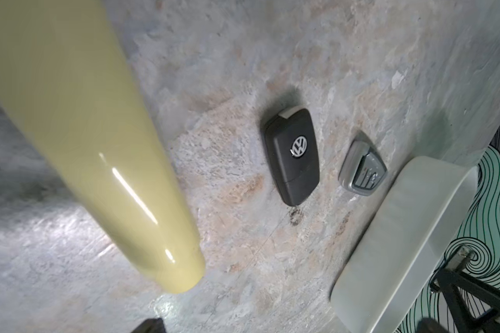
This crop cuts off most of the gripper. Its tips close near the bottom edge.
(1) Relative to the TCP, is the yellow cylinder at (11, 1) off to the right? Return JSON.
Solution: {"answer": false}
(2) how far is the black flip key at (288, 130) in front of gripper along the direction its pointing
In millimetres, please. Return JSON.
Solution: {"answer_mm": 82}
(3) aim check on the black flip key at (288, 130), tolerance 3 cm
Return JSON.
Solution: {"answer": false}
